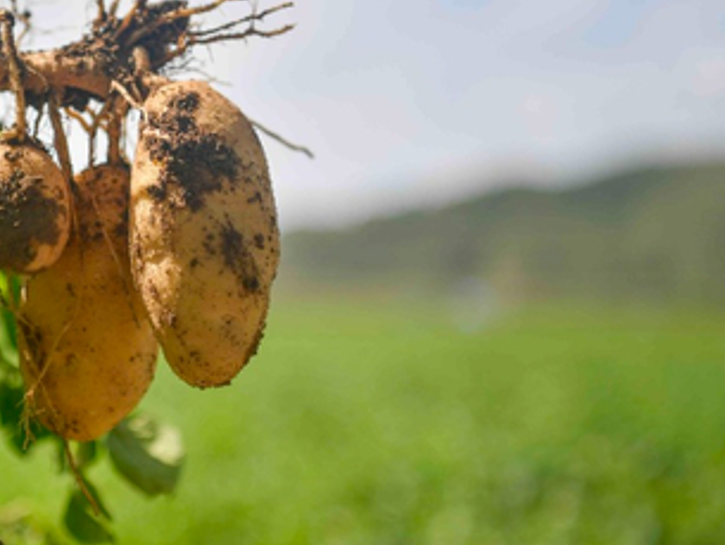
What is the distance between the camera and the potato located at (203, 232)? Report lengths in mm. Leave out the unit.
566
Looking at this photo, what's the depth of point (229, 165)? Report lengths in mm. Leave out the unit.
577
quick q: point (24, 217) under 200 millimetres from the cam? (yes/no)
no
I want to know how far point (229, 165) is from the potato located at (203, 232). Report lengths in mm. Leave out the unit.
27
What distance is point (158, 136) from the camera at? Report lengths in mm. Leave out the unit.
576
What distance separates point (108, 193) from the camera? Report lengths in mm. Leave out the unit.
624
